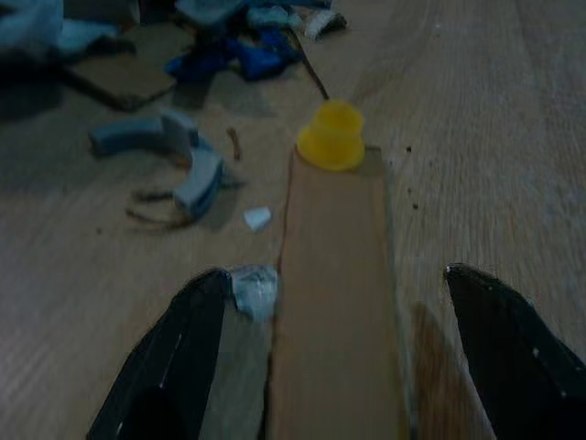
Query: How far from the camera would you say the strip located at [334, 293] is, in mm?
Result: 119 mm.
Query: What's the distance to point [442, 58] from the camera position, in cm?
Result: 24 cm.
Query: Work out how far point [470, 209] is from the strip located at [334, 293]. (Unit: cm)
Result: 8 cm.
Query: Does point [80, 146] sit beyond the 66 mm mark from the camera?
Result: Yes.
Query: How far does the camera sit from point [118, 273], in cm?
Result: 12 cm.
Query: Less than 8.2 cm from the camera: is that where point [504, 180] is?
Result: No.
